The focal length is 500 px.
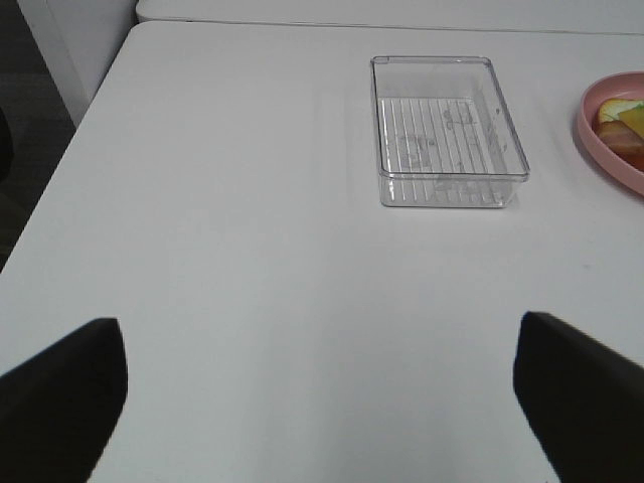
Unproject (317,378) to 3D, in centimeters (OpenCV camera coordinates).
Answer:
(-0.2, 11.7, 36.6)

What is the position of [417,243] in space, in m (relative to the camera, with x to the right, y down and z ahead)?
(0.088, 0.022, 0.451)

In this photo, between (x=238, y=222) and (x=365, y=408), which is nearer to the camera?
(x=365, y=408)

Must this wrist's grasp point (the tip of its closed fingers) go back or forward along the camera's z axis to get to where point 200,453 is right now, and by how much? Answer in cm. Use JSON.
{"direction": "forward", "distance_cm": 21.2}

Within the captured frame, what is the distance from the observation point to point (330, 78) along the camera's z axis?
2.008 ft

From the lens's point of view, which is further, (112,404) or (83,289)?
(83,289)

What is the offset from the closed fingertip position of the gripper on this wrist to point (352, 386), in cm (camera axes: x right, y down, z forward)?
(2.4, 9.0, 24.2)

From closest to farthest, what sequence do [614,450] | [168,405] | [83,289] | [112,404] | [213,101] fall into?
1. [614,450]
2. [112,404]
3. [168,405]
4. [83,289]
5. [213,101]

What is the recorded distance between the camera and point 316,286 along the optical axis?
1.373 feet

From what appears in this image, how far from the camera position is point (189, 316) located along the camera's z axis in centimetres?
39.8

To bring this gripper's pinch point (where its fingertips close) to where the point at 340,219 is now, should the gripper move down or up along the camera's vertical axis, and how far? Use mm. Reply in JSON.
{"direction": "up", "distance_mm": 31}

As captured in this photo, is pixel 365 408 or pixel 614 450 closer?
pixel 614 450

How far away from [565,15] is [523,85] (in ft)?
0.64

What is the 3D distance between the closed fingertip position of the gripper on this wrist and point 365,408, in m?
0.26

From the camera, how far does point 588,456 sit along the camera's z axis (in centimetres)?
9.4

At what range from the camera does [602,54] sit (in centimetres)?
65.6

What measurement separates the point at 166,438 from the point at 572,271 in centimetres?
35.2

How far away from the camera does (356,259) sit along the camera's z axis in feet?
1.44

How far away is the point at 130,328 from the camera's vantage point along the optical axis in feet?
1.28

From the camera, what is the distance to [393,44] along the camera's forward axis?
66.6cm

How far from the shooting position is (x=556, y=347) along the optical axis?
0.10 metres

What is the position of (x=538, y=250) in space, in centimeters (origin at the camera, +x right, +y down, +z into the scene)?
(19.7, 2.8, 44.9)

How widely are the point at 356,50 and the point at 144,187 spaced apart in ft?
1.10

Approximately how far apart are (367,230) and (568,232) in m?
0.18

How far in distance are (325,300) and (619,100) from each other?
413 mm

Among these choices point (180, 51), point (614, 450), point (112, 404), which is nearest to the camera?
point (614, 450)

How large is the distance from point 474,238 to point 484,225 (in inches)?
0.81
